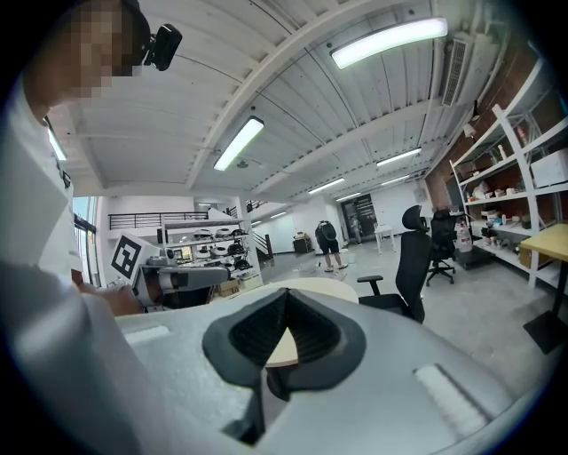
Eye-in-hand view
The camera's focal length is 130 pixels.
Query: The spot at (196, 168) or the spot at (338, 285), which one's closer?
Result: The spot at (338, 285), it seems.
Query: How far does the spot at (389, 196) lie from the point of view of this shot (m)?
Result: 4.53 metres.
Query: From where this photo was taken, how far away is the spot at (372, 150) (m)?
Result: Its depth is about 2.69 metres.
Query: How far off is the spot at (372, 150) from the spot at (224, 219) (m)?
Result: 3.78 metres or so.
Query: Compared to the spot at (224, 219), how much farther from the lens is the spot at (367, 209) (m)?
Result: By about 2.17 metres.
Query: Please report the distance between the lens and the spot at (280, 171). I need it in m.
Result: Roughly 2.90 metres.
